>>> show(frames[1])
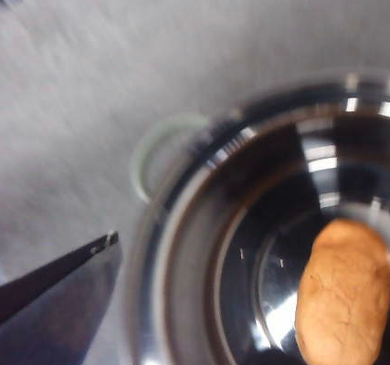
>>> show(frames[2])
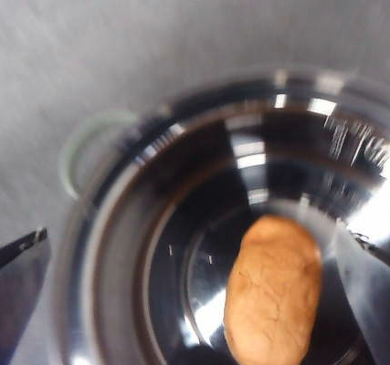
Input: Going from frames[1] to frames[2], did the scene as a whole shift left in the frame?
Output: yes
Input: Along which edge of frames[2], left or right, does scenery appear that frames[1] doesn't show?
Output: right
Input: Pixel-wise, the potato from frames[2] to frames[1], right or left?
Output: right
